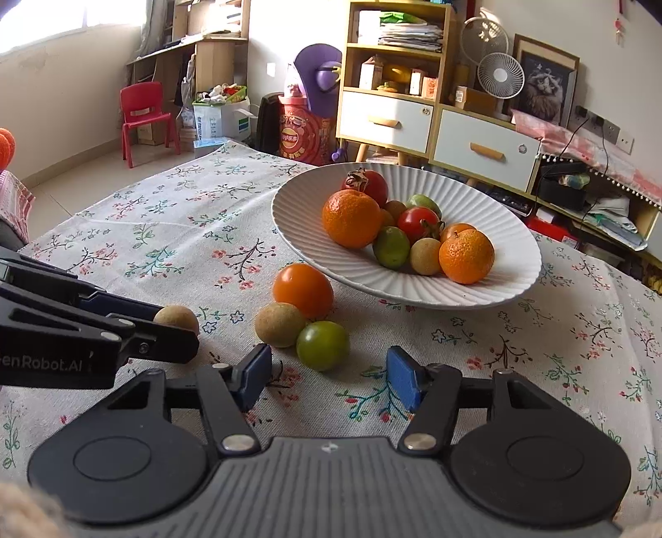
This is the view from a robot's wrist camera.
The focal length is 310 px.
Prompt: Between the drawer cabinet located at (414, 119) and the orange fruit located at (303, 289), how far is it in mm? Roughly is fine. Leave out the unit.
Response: 1027

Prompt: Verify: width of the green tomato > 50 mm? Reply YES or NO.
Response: NO

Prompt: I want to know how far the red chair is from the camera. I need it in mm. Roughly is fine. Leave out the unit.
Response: 1515

